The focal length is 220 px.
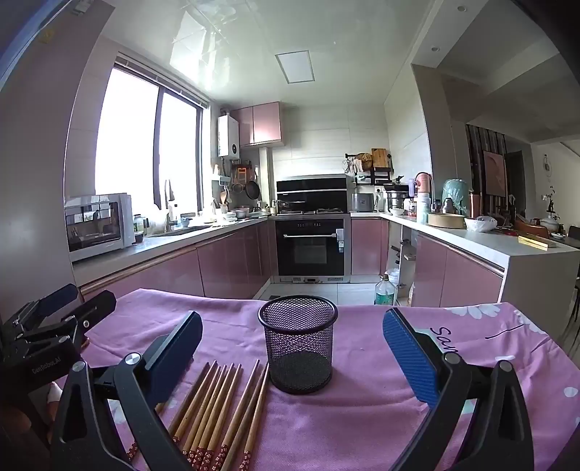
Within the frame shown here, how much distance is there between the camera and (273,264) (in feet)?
8.314

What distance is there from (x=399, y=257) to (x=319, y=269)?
0.933 metres

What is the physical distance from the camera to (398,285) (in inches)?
64.95

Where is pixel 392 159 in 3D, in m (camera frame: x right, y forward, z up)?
(1.306, 2.475, 1.167)

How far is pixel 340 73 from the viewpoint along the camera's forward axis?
66.01 inches

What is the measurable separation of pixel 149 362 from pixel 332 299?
2.113 metres

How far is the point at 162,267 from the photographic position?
0.842 meters

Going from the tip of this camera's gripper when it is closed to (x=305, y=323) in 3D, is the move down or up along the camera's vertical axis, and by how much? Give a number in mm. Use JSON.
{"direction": "down", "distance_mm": 49}

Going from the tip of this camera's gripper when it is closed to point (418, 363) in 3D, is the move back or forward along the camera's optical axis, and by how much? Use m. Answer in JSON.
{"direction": "back", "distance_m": 0.061}

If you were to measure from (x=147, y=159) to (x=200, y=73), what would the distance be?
3.228 feet

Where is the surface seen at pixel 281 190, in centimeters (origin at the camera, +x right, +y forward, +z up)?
(-11.7, 279.3, 77.7)

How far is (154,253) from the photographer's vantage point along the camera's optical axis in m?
0.798

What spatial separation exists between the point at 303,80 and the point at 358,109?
97.4 centimetres

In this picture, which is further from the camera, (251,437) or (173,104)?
(173,104)

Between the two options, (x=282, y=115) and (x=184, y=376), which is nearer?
(x=184, y=376)

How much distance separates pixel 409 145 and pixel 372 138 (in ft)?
2.830

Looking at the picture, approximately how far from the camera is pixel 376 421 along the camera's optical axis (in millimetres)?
163

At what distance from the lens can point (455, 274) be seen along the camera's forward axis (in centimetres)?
72.0

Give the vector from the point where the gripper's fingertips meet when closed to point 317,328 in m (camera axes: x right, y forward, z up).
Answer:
(0.024, 0.074, -0.038)

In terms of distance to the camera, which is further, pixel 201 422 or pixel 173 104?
pixel 173 104

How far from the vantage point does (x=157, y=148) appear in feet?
5.036

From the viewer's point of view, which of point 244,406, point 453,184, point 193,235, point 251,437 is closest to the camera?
point 251,437

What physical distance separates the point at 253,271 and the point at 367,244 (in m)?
1.223

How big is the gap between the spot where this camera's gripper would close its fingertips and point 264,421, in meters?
0.151

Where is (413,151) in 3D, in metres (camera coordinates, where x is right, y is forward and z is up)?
(1.154, 1.725, 0.935)

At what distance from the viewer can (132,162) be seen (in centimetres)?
129.3

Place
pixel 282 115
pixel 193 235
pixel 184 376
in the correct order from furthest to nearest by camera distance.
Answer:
pixel 282 115
pixel 193 235
pixel 184 376
